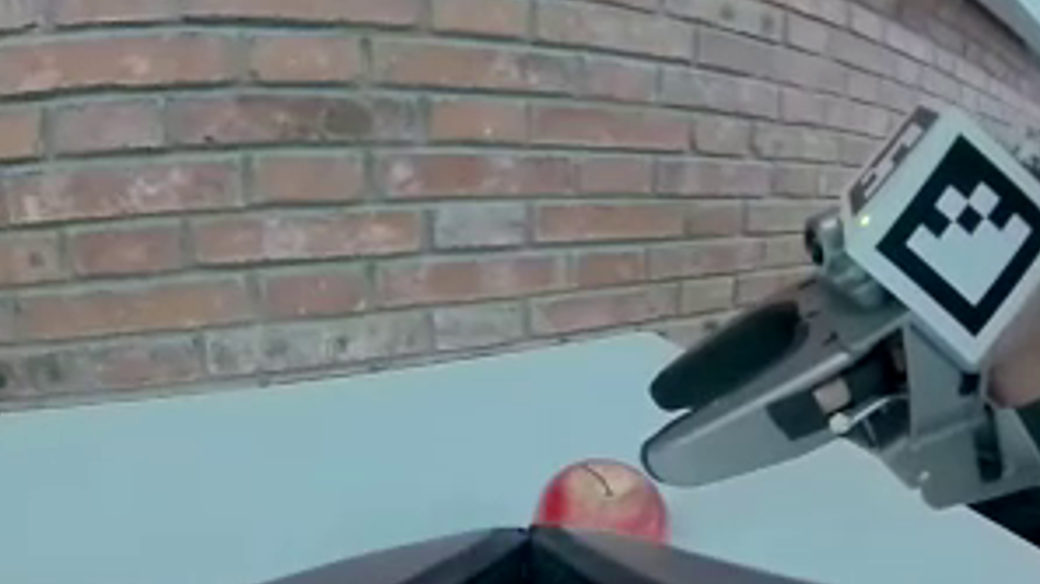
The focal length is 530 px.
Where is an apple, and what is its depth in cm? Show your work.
Location: (604, 505)
Opposite edges: (545, 488), (663, 505)
Size in pixels = √((663 - 545)² + (505 - 488)²) = 119 px
Real size ≈ 6.9 cm
Distance from the camera = focal length · real size / size in pixels = 530 · 6.9 / 119 = 30.7 cm
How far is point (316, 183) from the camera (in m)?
0.504
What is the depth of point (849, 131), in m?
0.844
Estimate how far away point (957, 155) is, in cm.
14.4
